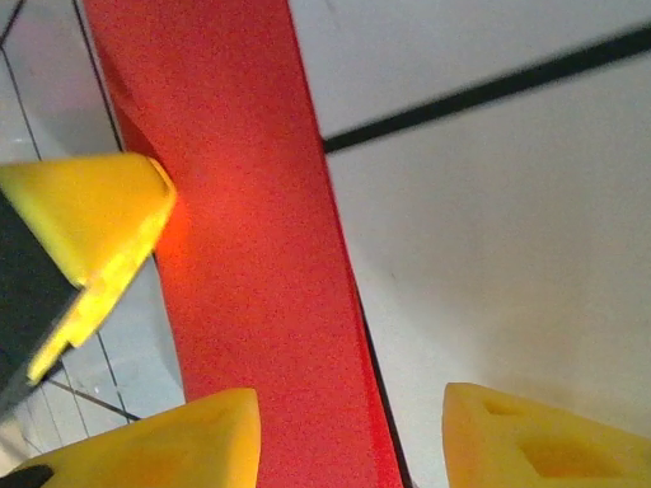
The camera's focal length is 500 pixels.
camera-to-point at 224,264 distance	0.155m
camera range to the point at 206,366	0.184m
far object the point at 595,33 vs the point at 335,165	The point at 335,165
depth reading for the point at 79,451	0.070m
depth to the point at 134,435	0.074m
